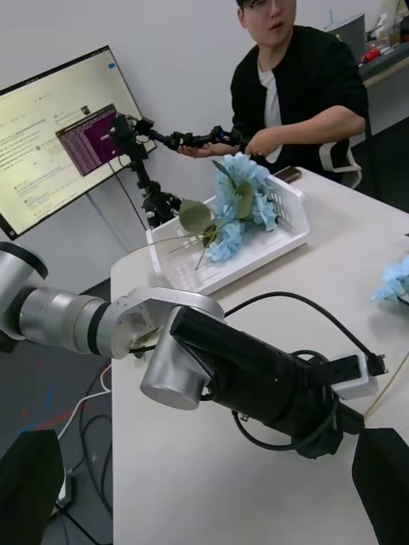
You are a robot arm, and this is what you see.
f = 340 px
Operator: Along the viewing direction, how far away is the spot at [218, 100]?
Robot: approx. 229.3 centimeters
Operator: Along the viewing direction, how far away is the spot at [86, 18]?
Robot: approx. 192.2 centimeters
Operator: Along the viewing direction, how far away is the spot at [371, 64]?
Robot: approx. 173.1 centimeters
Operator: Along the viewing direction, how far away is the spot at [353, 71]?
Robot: approx. 103.1 centimeters
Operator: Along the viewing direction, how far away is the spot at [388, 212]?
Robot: approx. 74.2 centimeters
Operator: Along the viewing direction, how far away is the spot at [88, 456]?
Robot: approx. 151.8 centimeters
